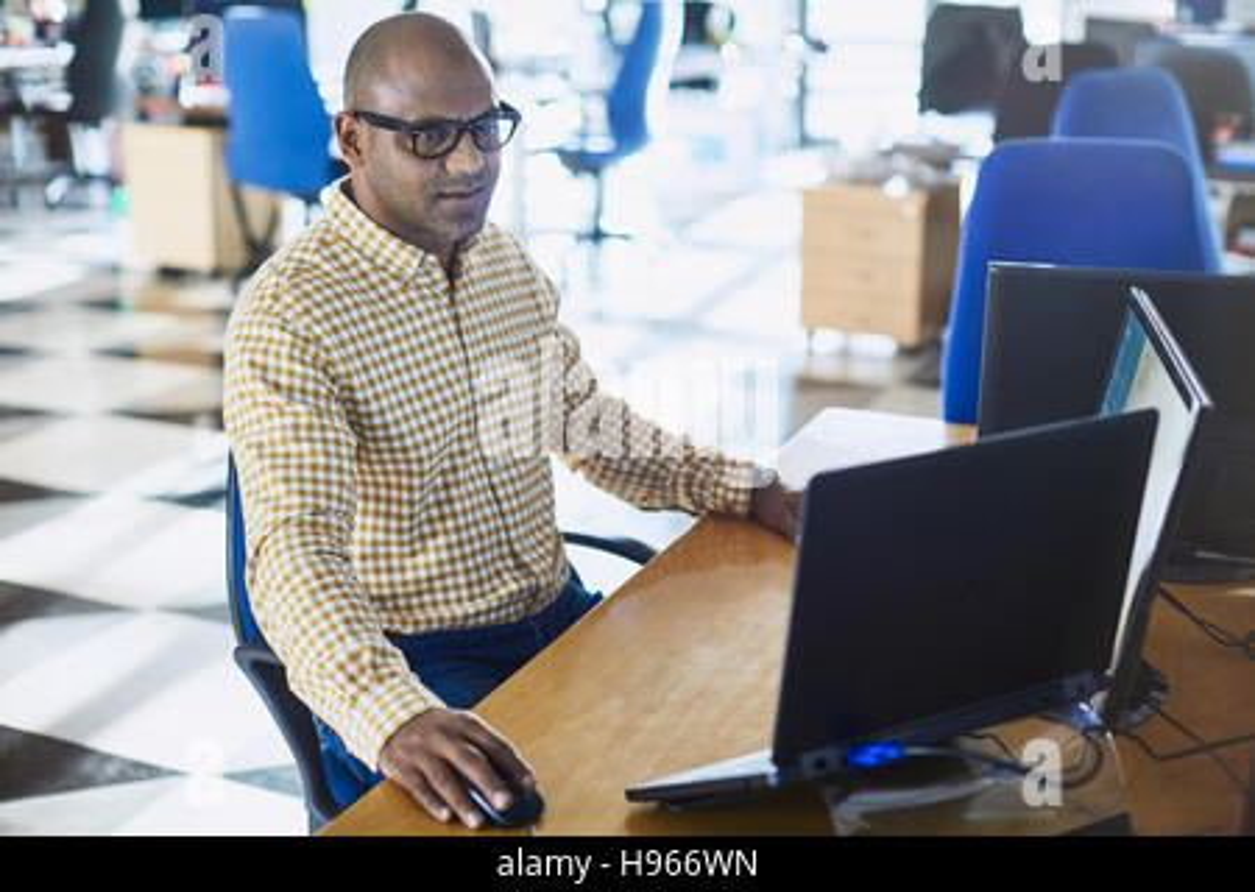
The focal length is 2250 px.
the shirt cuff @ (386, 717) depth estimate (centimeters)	206.5
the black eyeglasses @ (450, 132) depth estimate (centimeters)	241.4
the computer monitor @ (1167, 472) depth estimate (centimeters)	202.0
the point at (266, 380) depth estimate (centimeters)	230.6
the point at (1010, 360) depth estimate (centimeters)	251.5
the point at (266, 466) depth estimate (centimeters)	226.8
